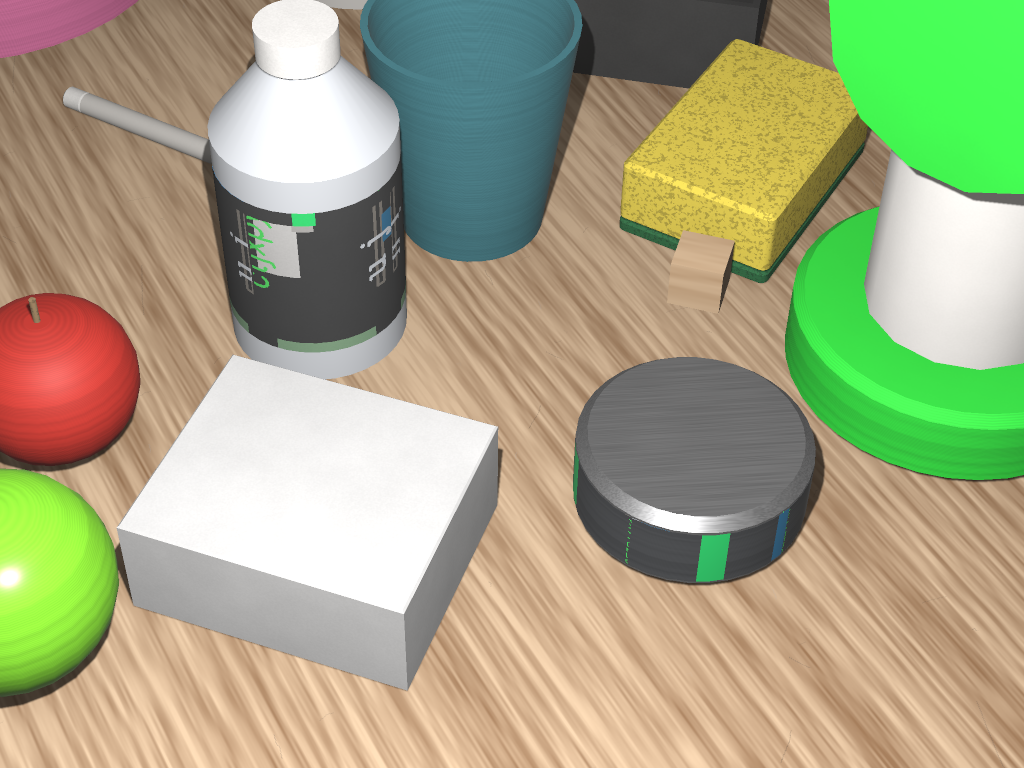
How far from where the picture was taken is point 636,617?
0.629 m

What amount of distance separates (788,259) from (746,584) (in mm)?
175

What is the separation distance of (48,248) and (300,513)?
223mm

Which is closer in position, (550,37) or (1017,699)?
(1017,699)

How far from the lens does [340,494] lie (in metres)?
0.609

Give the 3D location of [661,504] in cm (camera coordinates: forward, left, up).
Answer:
(61.9, -5.1, -4.1)

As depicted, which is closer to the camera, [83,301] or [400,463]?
[400,463]

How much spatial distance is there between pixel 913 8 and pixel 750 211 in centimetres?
17.1

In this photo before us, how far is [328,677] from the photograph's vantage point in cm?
61.0

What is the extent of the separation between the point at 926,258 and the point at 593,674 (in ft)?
0.617

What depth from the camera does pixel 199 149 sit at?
79.5 cm

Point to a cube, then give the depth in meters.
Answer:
(700, 271), 0.724 meters

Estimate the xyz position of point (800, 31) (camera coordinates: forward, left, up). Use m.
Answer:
(0.877, -0.139, 0.170)

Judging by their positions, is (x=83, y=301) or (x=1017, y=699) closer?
(x=1017, y=699)

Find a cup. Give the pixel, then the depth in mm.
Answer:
(474, 128), 695 mm

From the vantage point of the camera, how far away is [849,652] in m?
0.620

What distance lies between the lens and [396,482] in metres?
0.614

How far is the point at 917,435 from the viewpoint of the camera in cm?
66.1

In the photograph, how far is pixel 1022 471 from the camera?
671mm
